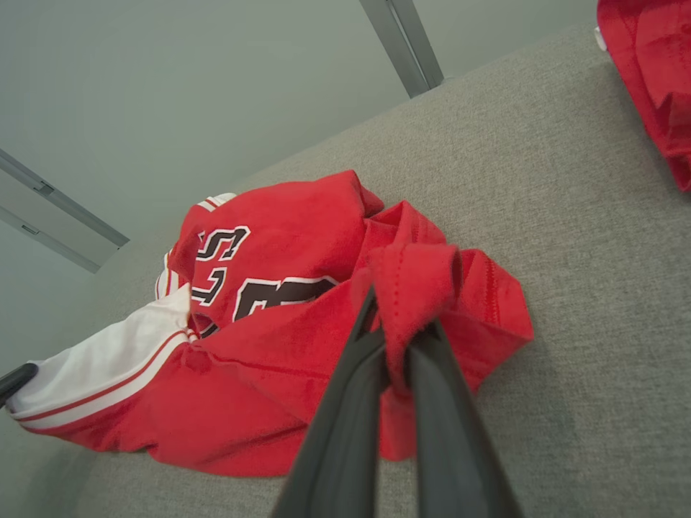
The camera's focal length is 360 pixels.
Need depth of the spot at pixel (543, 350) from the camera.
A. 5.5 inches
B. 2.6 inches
A
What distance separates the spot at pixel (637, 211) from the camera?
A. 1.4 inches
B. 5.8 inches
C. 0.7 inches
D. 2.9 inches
B
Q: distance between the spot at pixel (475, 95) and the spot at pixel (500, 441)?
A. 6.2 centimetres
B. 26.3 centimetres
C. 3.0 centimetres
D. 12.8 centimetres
B
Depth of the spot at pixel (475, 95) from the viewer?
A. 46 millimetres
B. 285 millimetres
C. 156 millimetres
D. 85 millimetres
B
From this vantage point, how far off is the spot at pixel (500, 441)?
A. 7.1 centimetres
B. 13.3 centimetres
B
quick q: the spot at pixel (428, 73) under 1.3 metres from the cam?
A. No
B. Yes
B
